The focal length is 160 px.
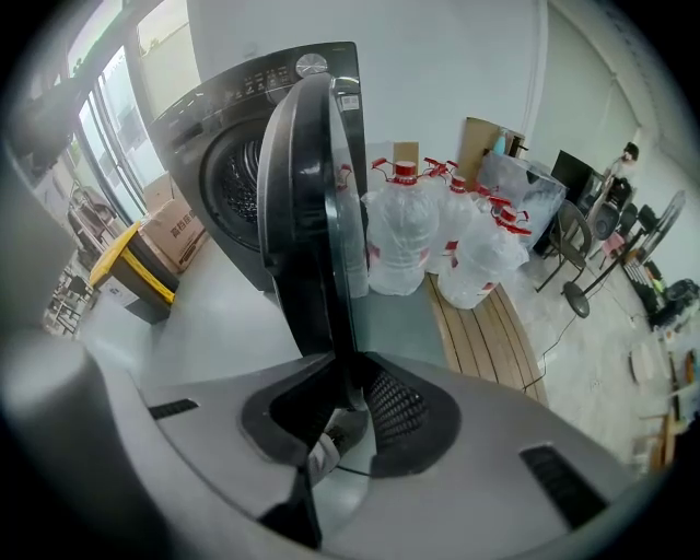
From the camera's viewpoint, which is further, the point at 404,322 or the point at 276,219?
the point at 404,322

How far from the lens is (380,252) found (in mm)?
638

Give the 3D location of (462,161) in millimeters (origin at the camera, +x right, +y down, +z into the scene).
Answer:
(878, -908, 1060)

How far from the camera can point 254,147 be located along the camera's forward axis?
343 mm

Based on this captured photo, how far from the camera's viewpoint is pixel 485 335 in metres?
0.710

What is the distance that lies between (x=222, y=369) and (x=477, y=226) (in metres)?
1.313

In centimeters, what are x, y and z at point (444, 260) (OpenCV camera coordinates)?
(50.3, -6.4, 85.7)

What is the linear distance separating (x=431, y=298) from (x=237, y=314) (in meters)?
1.070

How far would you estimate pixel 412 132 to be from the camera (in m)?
0.924

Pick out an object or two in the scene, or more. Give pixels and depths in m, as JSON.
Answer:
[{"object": "washing machine", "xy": [235, 142], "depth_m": 0.317}]

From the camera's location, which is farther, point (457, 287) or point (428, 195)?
point (457, 287)

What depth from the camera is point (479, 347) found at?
676 millimetres

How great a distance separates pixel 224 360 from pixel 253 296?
0.366m

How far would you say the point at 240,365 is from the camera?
608 millimetres

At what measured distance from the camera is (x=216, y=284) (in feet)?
2.998

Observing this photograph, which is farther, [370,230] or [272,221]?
[370,230]

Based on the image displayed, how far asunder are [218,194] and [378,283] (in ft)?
2.395

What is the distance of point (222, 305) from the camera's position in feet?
2.661
